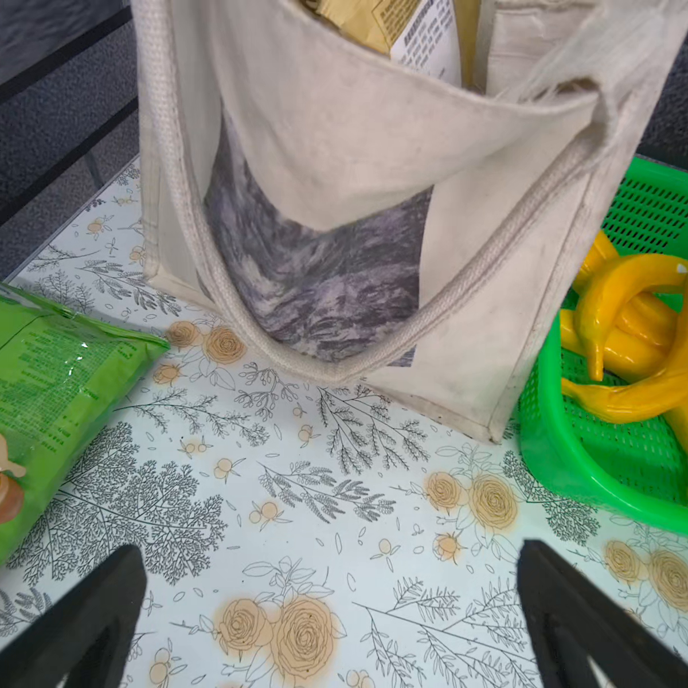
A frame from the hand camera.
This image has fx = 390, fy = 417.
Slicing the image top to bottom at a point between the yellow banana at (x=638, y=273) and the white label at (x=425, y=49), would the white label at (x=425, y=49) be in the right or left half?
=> left
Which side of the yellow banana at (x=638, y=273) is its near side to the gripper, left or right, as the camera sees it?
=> left
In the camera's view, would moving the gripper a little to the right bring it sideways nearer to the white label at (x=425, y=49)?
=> yes
